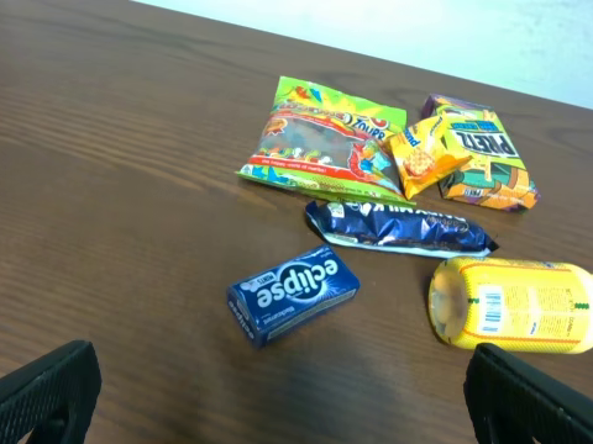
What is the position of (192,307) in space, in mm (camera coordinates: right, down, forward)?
(-67, 55, 252)

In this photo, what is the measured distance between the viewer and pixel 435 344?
0.870 feet

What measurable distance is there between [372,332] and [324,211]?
0.092 m

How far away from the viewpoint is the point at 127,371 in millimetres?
218

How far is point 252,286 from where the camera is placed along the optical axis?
0.802 feet

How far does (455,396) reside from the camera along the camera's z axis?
24.3 centimetres

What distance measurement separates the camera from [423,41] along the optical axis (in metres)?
0.579

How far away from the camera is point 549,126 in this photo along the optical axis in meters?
0.514

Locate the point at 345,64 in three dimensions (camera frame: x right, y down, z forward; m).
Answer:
(0.064, -0.210, 0.537)

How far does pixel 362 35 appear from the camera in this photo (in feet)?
1.915

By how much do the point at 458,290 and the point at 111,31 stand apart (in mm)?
506

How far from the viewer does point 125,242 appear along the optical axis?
0.912 feet

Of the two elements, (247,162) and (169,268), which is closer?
(169,268)

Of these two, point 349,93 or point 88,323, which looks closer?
point 88,323

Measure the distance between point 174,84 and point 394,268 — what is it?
1.006 feet

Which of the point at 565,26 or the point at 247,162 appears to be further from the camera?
the point at 565,26

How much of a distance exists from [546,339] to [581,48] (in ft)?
1.633
